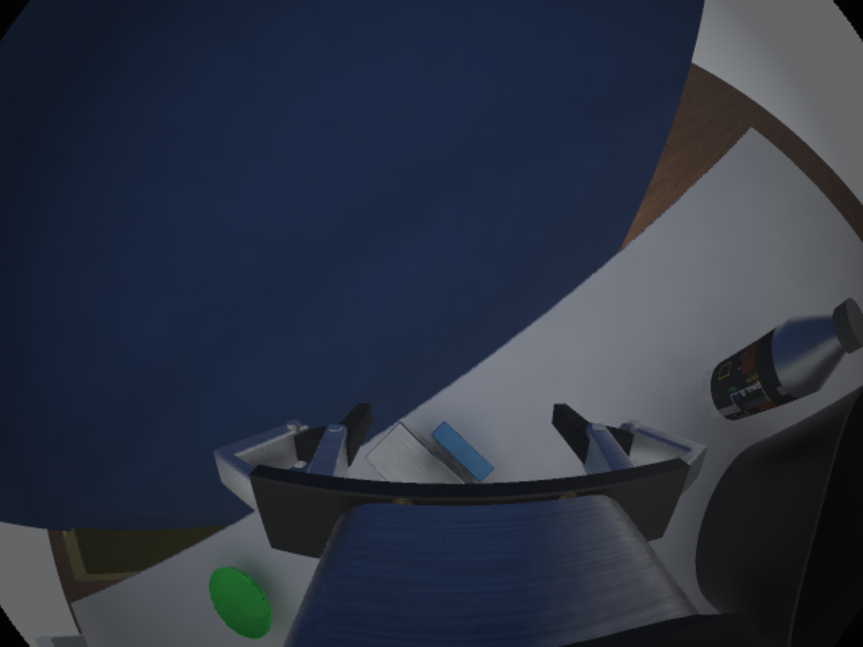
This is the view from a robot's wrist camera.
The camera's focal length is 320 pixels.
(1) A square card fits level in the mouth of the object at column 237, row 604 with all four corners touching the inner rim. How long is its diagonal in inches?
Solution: About 3 inches
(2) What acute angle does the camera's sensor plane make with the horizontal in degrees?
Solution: About 26 degrees
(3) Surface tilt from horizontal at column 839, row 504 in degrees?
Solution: About 82 degrees
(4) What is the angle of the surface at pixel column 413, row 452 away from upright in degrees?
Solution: About 90 degrees
